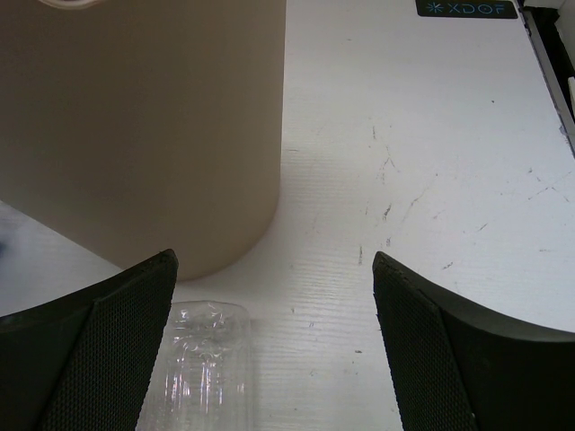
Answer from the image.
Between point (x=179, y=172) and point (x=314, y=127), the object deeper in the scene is point (x=314, y=127).
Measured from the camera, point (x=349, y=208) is 0.282 meters away.
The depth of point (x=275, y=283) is 0.255 meters.
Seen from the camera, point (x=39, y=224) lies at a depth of 0.280 meters.
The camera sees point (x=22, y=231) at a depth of 0.277 meters.
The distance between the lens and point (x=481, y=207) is 0.280 meters.
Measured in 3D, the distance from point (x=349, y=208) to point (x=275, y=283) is 0.084 meters.
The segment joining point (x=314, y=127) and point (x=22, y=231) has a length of 0.257 meters.
